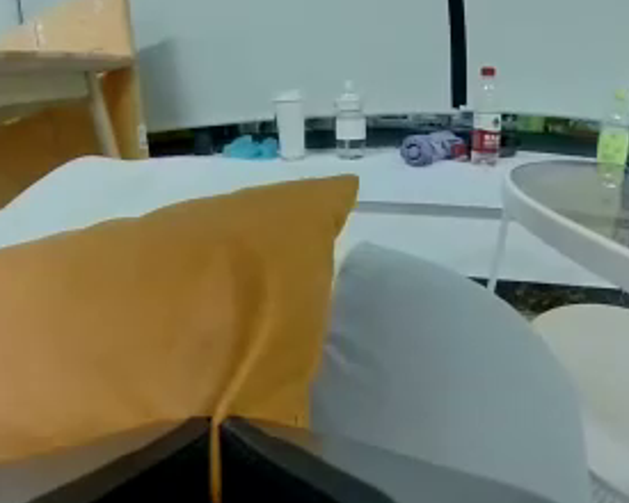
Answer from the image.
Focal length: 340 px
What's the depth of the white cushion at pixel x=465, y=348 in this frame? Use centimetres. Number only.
22.6

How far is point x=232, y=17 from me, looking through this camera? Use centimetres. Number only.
94.8

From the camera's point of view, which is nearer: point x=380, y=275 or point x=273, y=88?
point x=380, y=275

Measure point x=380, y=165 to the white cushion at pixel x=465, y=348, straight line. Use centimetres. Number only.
73.0

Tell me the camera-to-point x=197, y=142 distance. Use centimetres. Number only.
116.7

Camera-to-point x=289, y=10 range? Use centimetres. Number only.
91.9

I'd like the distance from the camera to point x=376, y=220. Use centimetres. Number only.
90.9

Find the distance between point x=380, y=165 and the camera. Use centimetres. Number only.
89.5

